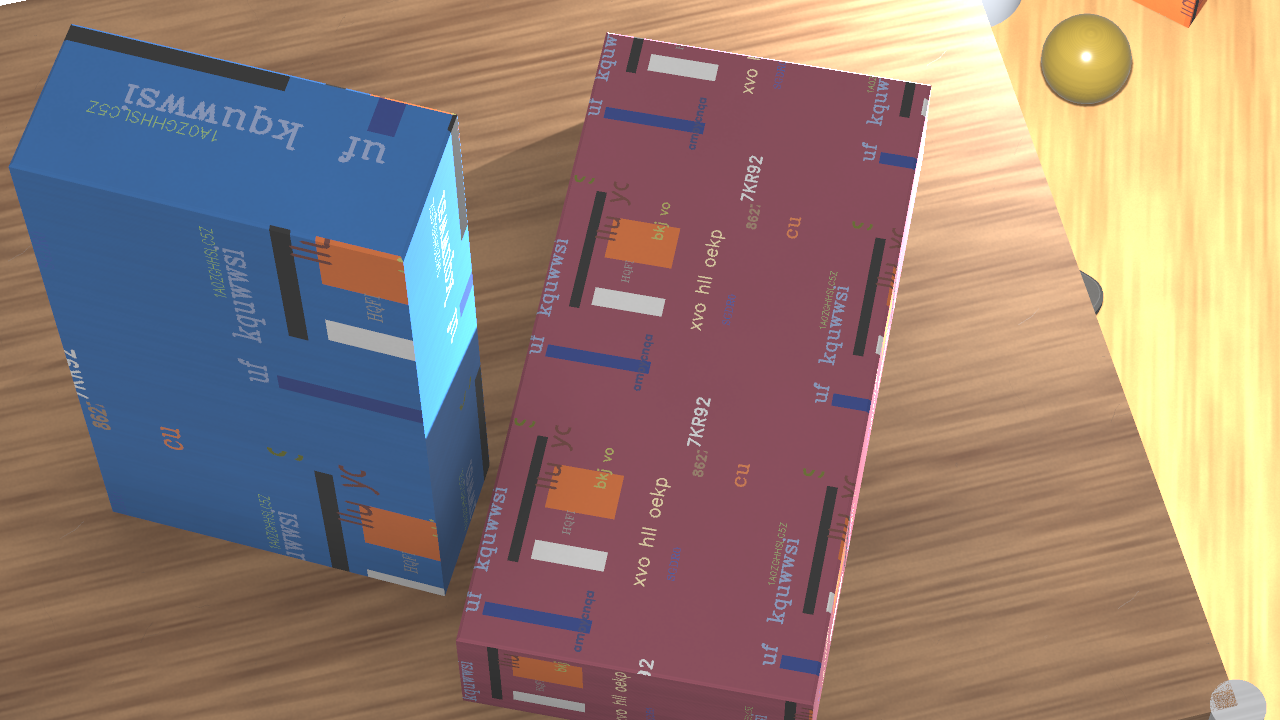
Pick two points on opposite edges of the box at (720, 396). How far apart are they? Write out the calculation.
True size ≈ 8.8 cm
Opposite edges: (525, 360), (871, 425)
Apparent size = √((871 - 525)² + (425 - 360)²) = 352 px
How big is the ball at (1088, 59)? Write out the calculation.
True size ≈ 3.9 cm
Opposite edges: (1041, 59), (1131, 59)
Apparent size = 1131 - 1041 = 90 px
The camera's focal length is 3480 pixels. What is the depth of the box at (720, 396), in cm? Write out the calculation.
Depth = focal length · true size / apparent size = 3480 · 8.8 / 352 = 87.0 cm
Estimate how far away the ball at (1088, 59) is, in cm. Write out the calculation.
Depth = focal length · true size / apparent size = 3480 · 3.9 / 90 = 150.8 cm
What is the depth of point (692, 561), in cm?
84.7
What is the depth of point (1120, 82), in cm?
153.0
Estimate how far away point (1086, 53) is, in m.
1.519
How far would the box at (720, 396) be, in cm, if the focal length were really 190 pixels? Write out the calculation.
Depth = focal length · true size / apparent size = 190 · 8.8 / 352 = 4.8 cm
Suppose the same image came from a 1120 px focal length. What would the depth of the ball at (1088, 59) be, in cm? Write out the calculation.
Depth = focal length · true size / apparent size = 1120 · 3.9 / 90 = 48.5 cm
